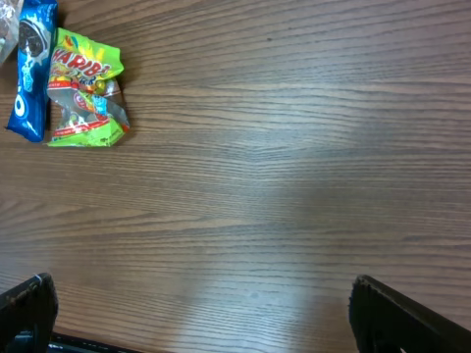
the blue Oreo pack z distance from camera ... 43.4 cm
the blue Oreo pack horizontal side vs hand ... left
